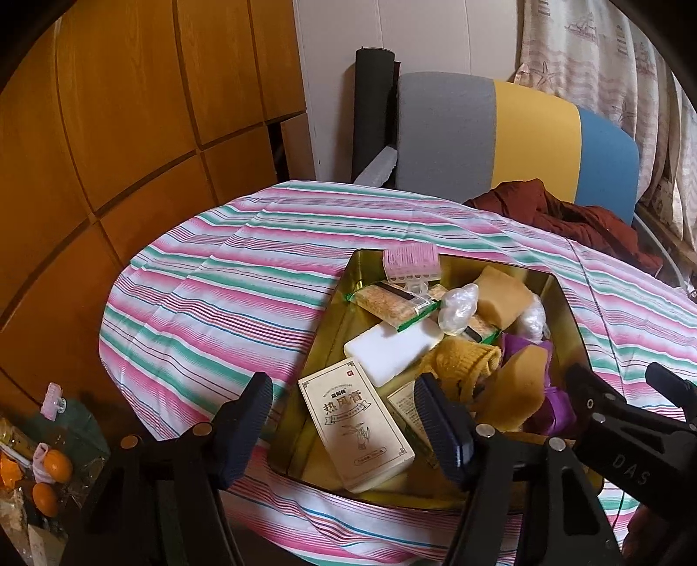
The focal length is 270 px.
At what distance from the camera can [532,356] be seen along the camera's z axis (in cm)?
17.2

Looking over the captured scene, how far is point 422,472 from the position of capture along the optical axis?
178mm

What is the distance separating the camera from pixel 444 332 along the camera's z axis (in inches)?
10.23

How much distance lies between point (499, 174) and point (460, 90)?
349mm

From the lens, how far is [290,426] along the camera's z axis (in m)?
0.184

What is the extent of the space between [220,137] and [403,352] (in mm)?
817

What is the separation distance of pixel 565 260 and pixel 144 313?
0.712 meters

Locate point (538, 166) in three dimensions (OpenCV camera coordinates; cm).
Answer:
(71.8, -50.4, 68.5)

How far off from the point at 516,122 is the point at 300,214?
33.56 inches

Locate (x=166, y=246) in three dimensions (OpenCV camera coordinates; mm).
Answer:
(-380, -126, 479)

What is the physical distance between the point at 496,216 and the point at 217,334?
524mm

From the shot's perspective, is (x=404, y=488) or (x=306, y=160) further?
(x=306, y=160)

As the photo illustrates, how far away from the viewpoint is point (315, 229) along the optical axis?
46.0cm

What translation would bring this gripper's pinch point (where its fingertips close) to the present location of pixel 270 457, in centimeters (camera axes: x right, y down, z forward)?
(-4.8, 6.9, 2.4)

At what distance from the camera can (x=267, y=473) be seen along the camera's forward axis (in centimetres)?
19.0

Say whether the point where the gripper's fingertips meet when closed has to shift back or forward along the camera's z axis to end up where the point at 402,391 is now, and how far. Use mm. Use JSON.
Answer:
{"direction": "forward", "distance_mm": 68}

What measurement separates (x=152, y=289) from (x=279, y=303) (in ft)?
0.867

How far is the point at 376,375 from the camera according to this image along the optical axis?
9.12 inches

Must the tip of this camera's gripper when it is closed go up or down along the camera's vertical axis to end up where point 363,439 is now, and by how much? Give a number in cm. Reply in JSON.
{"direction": "down", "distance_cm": 5.3}

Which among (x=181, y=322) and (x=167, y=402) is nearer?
(x=167, y=402)

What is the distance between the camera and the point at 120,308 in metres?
0.359

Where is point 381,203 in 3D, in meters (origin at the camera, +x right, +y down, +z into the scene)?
(0.079, -0.203, 0.509)

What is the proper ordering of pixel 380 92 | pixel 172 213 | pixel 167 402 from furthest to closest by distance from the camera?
pixel 380 92 > pixel 172 213 > pixel 167 402

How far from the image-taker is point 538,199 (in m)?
0.496

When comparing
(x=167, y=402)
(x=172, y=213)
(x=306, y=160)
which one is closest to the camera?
(x=167, y=402)

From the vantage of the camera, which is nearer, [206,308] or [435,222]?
[206,308]

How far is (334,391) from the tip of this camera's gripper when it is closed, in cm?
6.4
